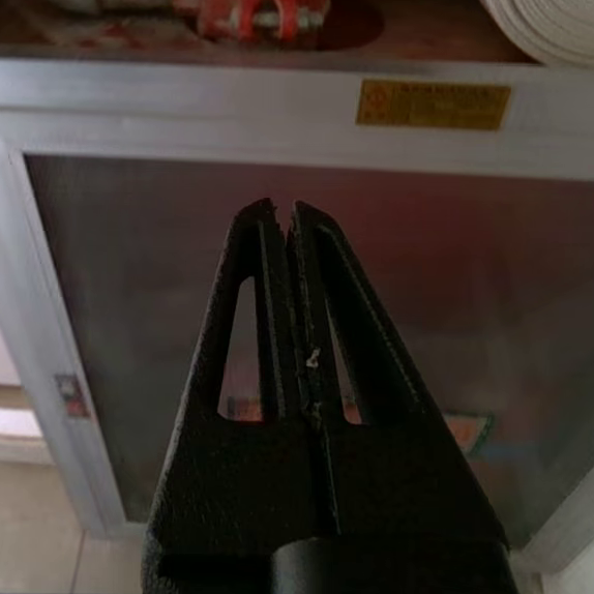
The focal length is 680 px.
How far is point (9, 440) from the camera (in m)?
1.213
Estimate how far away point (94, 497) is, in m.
0.899
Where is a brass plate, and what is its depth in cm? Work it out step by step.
Pixel: (432, 105)
Opposite edges: (359, 101), (506, 108)
Apparent size = √((506 - 359)² + (108 - 101)²) = 147 px
Physical size ≈ 9.2 cm
Depth = focal length · physical size / apparent size = 680 · 9.2 / 147 = 42.6 cm
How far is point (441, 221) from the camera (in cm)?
50.1
